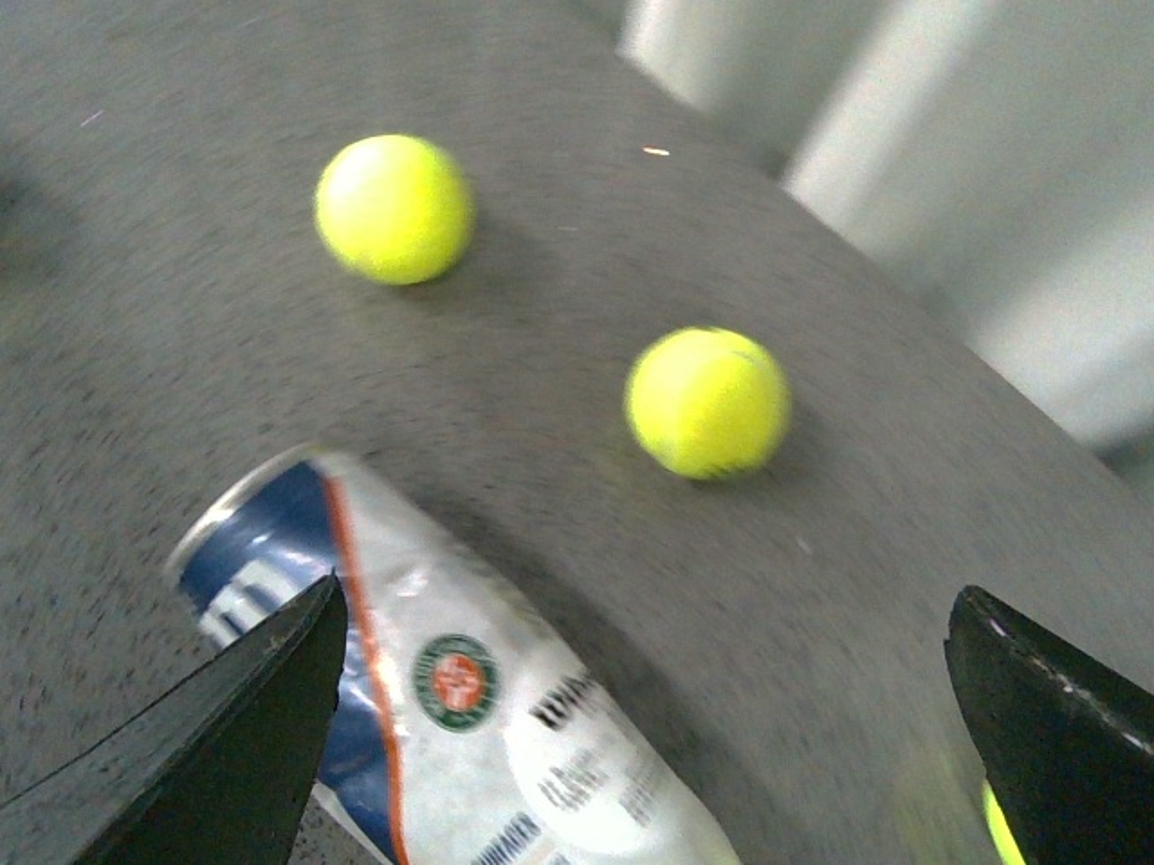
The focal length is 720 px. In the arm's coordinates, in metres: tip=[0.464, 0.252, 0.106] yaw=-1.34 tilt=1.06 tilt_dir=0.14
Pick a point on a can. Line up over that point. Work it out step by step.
Can: at (453, 705)
Where the gripper would land: (522, 735)
Offset right in the image: about -0.020 m
Offset up in the image: about 0.008 m
Image right, in the arm's axes = (cos(yaw), sin(yaw)) = (cos(-1.34), sin(-1.34)) = (0.229, -0.973)
Image up, in the arm's axes = (-sin(yaw), cos(yaw)) = (0.973, 0.229)
Move = offset right * image right + offset up * image up = -0.020 * (0.229, -0.973) + 0.008 * (0.973, 0.229) = (0.003, 0.021) m
Goal = tip + move = (0.464, 0.252) + (0.003, 0.021) = (0.467, 0.273) m
Length of the move = sqrt(0.003^2 + 0.021^2) = 0.021 m
Lined up before the move (within 0.02 m)? 0.021 >= 0.02, so no
